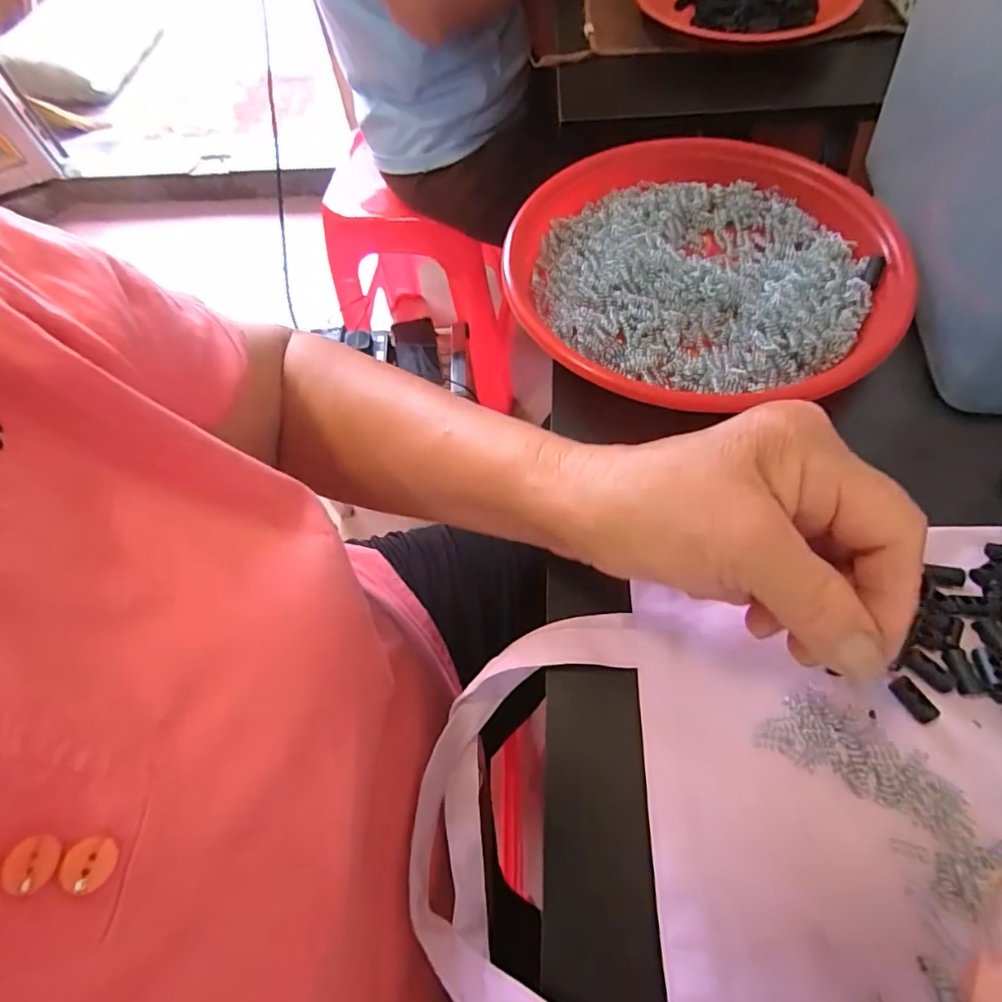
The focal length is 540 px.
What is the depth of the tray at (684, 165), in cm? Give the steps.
Opposite edges: (503, 275), (917, 275)
Physical size ≈ 26.4 cm
Size in the image = 917 - 503 = 414 px
Distance from the camera = focal length · physical size / size in the image = 540 · 26.4 / 414 = 34.4 cm
